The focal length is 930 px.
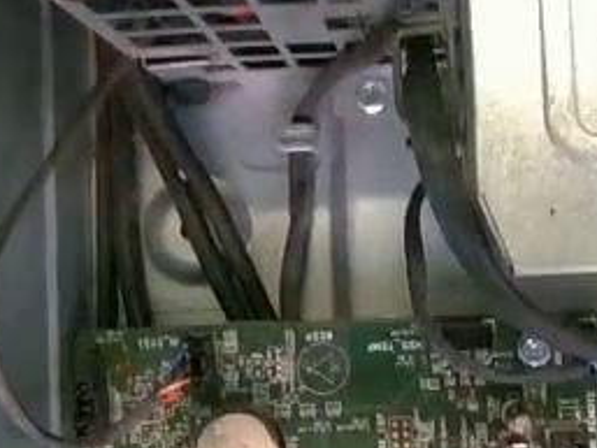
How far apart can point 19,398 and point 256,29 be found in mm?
93

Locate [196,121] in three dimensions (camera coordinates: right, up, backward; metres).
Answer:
(-0.026, 0.027, -0.247)

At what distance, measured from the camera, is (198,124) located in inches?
9.71

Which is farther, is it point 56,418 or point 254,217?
point 254,217

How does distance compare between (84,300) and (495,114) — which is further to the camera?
(84,300)

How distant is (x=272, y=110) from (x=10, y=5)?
0.068 metres

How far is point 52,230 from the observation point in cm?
22.5

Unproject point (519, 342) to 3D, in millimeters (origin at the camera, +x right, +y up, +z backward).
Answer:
(52, -28, -215)

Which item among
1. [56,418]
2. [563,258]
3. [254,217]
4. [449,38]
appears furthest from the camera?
[254,217]

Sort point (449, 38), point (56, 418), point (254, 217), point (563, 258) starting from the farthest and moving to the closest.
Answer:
point (254, 217)
point (56, 418)
point (449, 38)
point (563, 258)

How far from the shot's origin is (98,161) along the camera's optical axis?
0.246 m

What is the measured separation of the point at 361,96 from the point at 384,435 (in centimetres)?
8.4

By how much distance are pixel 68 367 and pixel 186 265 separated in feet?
0.128

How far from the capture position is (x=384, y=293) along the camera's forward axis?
0.233 meters

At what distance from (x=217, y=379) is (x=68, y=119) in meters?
0.071

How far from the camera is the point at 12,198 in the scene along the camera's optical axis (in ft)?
0.680

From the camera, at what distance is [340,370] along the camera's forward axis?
220 mm

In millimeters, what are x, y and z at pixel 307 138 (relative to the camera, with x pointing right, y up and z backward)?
(3, 22, -236)

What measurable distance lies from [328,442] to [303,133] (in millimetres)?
77

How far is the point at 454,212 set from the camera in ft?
0.487

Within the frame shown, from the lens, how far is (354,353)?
0.722 feet

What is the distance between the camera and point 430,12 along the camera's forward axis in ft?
0.556

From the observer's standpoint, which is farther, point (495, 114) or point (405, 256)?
point (405, 256)
